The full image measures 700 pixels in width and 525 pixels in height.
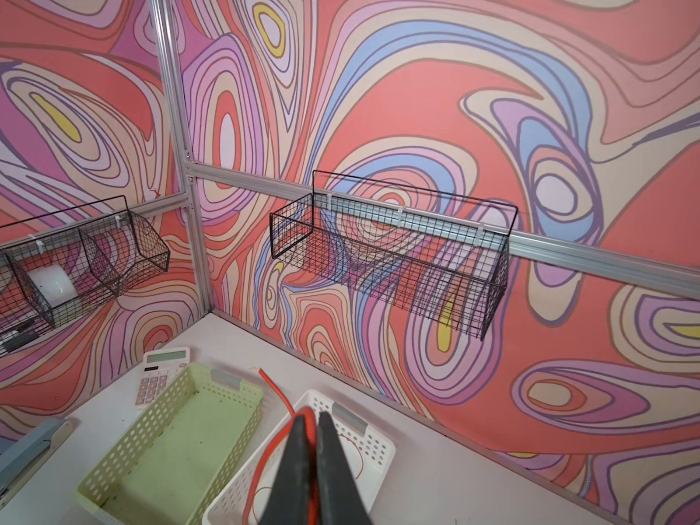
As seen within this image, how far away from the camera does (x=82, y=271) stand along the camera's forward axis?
1.942 ft

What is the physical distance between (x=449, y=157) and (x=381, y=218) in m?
0.150

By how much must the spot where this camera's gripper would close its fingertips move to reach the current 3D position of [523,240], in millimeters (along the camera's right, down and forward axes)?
(280, -82, 408)

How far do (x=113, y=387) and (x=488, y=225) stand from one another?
908mm

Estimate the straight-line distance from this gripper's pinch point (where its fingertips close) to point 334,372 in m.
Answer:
0.773

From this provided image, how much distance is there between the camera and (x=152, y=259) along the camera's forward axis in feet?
2.305

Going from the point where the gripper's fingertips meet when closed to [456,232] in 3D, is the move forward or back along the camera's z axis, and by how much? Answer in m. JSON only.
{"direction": "forward", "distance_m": 0.441}

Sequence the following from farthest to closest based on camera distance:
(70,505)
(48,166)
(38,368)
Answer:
(38,368) > (48,166) > (70,505)

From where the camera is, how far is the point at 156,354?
0.726m

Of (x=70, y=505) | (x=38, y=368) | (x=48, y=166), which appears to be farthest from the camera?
(x=38, y=368)

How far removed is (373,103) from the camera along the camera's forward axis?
555mm

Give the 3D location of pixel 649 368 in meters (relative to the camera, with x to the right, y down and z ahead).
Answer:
(0.459, 0.154, 0.533)

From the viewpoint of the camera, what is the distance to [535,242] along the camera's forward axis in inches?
19.49

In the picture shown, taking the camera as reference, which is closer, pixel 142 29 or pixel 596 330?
pixel 596 330

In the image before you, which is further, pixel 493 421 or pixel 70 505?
pixel 493 421

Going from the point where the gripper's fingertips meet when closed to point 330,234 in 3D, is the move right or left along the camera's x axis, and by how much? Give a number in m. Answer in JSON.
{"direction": "left", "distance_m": 0.036}

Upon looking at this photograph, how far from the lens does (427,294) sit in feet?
2.136

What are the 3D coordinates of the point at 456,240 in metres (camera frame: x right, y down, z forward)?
(0.194, -0.038, 0.584)

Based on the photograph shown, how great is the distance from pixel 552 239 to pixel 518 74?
233mm

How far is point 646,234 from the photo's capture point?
0.473 meters

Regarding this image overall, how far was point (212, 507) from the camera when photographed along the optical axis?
445 millimetres

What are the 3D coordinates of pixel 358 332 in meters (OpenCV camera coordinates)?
(0.015, 0.168, 0.766)

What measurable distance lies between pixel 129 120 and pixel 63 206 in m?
0.239

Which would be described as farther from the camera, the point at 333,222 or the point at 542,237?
the point at 333,222

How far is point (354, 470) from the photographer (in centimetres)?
59.8

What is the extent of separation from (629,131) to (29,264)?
40.06 inches

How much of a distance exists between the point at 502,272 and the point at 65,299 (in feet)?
2.565
